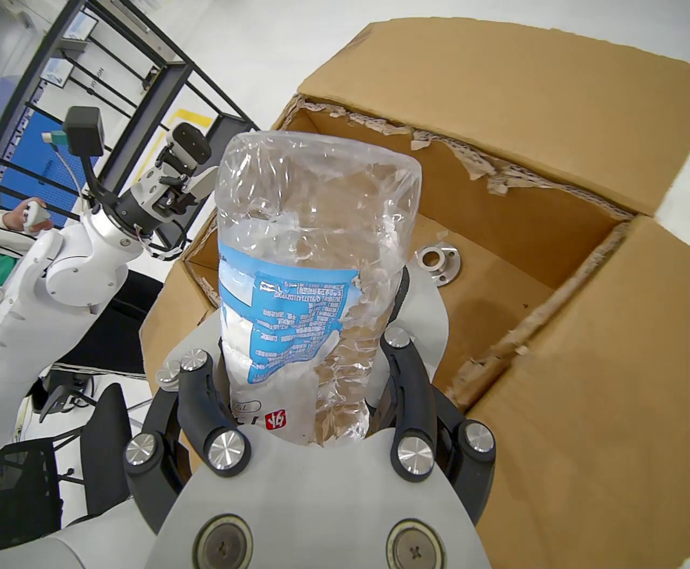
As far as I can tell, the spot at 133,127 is 93.0 cm from the camera.
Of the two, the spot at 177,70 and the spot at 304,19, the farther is the spot at 304,19.
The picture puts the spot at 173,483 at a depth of 6.5 cm.
